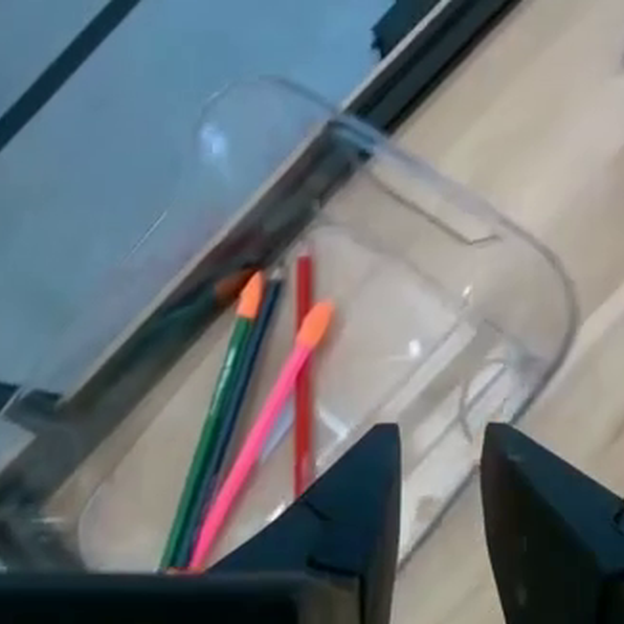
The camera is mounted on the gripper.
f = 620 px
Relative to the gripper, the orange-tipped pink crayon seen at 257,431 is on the left.
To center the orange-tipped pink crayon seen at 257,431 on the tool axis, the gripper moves 3.0 inches left and 3.5 inches down.
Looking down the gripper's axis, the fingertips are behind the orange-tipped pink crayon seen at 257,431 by 7.2 inches.
